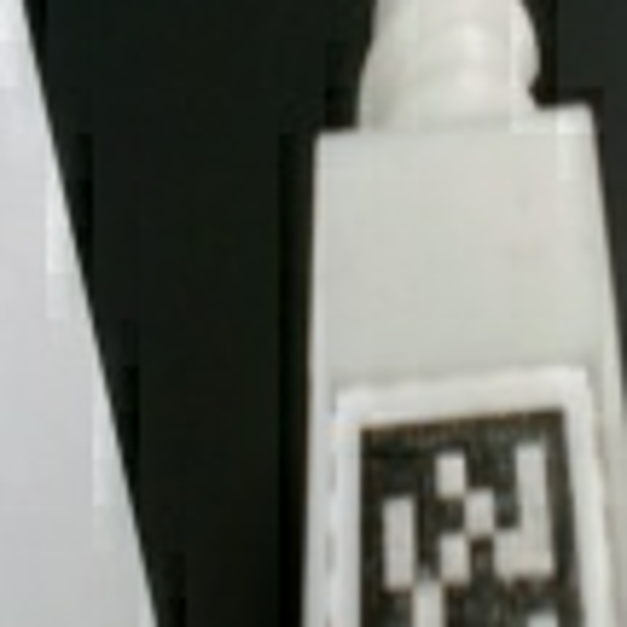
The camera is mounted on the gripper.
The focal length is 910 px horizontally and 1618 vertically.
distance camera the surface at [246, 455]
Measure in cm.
12.5 centimetres
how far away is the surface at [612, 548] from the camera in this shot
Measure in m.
0.079 metres
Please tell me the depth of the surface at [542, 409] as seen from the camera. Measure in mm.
85 millimetres
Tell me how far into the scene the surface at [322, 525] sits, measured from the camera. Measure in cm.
8.4 centimetres
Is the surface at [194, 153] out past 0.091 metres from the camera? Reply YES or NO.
YES
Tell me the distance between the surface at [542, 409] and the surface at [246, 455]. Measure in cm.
5.0 centimetres
